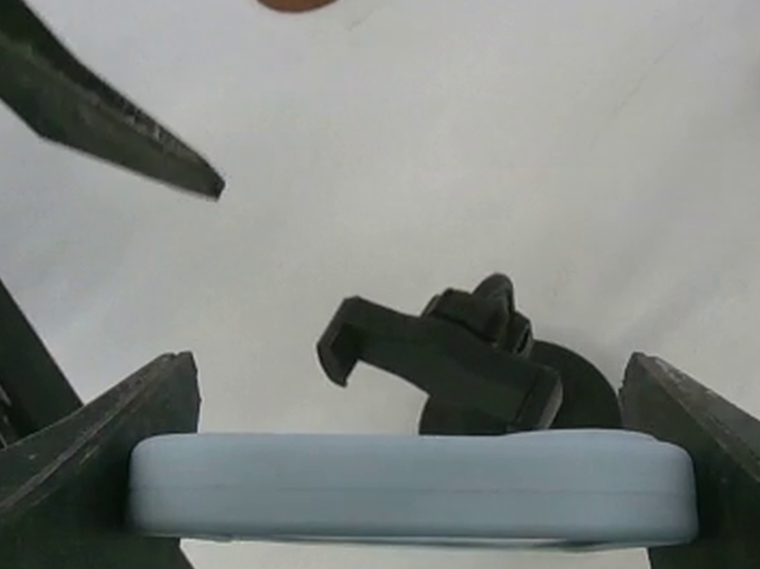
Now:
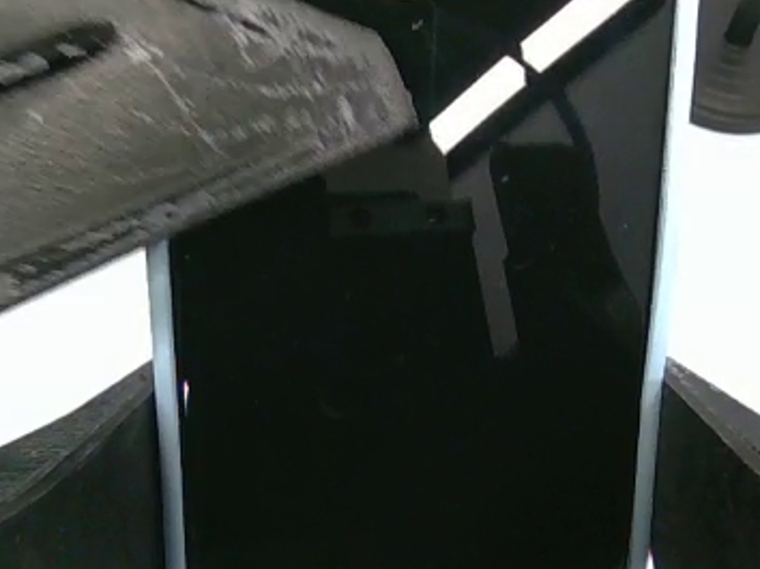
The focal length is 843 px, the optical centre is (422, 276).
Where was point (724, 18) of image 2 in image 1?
out of view
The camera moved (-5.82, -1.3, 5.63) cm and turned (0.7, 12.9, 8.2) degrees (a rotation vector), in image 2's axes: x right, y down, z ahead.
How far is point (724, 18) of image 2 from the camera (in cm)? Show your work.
Same point in image 1: out of view, so can't triangulate
Depth by eye ≈ 51.9 cm
